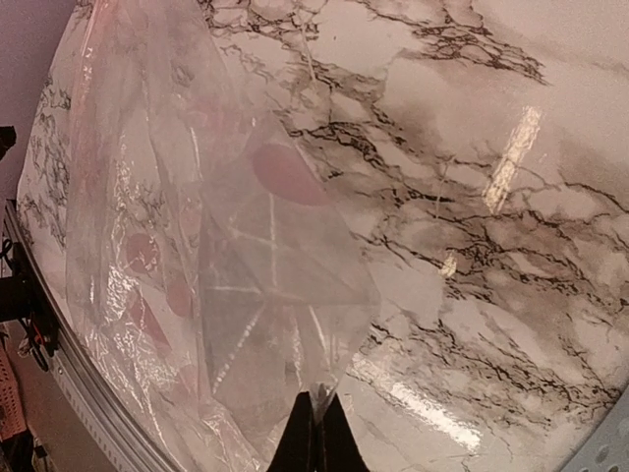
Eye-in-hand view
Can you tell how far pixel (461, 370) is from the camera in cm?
14.1 centimetres
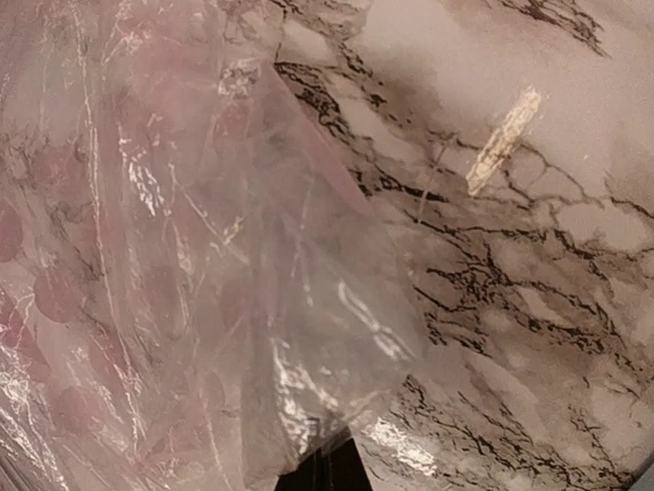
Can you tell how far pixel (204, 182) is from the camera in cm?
13.2 centimetres
